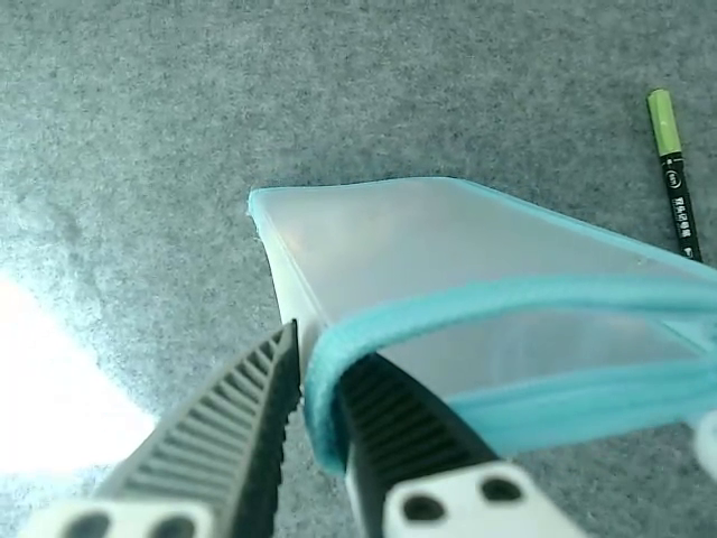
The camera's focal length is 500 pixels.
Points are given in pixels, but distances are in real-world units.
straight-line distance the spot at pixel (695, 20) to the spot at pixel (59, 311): 41.4 centimeters
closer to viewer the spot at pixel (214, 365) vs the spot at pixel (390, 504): the spot at pixel (390, 504)
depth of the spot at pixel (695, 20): 30.0 centimeters
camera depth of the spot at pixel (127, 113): 30.8 centimeters
